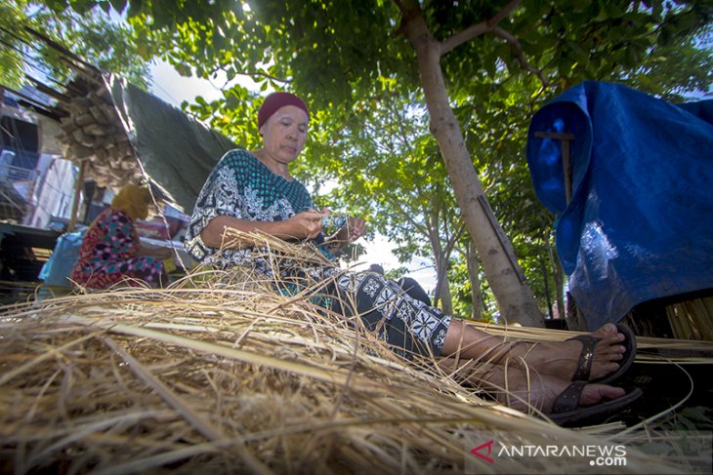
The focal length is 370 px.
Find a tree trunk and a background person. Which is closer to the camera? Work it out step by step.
Tree trunk: at (471, 184), depth ~ 232.6 cm
Background person: at (118, 246), depth ~ 269.4 cm
Comparison: 232.6 < 269.4
Answer: tree trunk
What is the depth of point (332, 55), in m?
2.912
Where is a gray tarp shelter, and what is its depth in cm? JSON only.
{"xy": [168, 142], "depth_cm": 315.9}
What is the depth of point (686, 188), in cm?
162.3
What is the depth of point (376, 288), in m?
1.452
